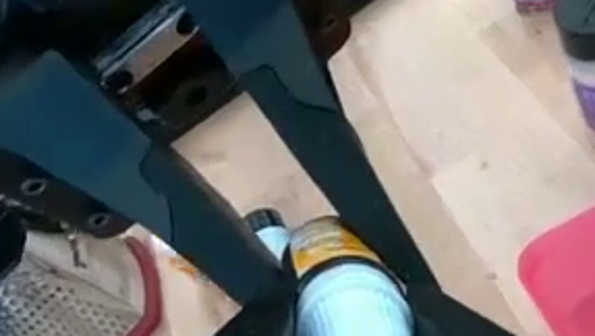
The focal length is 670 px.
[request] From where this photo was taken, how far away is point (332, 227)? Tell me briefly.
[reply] Roughly 12.0 cm.
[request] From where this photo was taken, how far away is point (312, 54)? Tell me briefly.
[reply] Roughly 12.5 cm.
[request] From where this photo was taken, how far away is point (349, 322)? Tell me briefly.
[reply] Roughly 8.9 cm.
